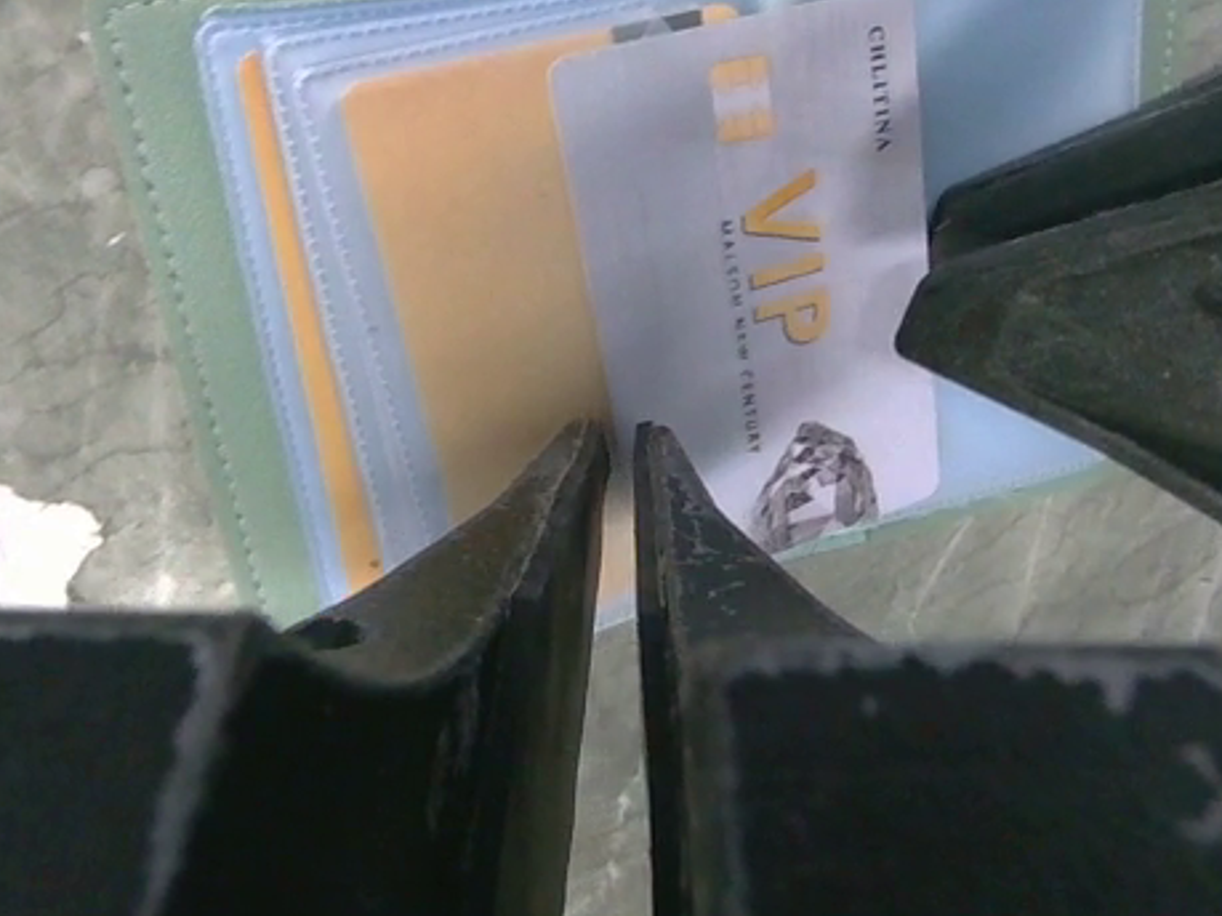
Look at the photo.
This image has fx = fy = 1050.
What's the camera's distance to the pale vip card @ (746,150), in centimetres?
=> 14.7 cm
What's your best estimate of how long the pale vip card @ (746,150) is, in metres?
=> 0.084 m
